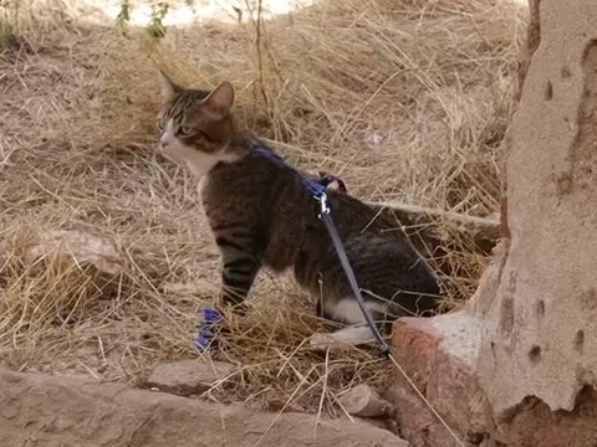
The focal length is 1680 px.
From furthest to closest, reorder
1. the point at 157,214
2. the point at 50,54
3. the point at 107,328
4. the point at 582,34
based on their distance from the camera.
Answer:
1. the point at 50,54
2. the point at 157,214
3. the point at 107,328
4. the point at 582,34

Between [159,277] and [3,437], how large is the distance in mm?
1027

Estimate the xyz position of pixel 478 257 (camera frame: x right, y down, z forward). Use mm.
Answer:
(477, 90, 4558)

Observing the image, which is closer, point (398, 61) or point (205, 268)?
point (205, 268)

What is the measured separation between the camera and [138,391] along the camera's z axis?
4.03 metres

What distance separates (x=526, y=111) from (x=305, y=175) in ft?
5.11

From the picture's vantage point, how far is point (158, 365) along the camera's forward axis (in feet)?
13.8

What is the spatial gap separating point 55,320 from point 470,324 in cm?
126

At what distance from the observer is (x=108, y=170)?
566 centimetres

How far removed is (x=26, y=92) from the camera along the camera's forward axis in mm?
6243

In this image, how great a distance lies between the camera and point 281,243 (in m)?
4.52

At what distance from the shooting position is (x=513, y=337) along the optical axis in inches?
139

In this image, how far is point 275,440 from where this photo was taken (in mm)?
3832

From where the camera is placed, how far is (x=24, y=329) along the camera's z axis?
4.49 m

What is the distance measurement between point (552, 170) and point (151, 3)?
3.85 meters

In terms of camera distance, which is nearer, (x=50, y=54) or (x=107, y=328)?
(x=107, y=328)

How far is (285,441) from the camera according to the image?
3.82 m

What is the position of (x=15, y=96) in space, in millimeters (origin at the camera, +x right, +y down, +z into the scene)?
(-1055, -475, 6209)

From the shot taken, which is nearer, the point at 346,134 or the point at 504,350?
the point at 504,350

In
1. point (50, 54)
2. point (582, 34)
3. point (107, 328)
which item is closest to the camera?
point (582, 34)

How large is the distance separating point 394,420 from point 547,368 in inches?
26.9

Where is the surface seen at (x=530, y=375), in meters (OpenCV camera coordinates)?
(0.47, 0.31, 3.48)

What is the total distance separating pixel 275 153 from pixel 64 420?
3.84ft
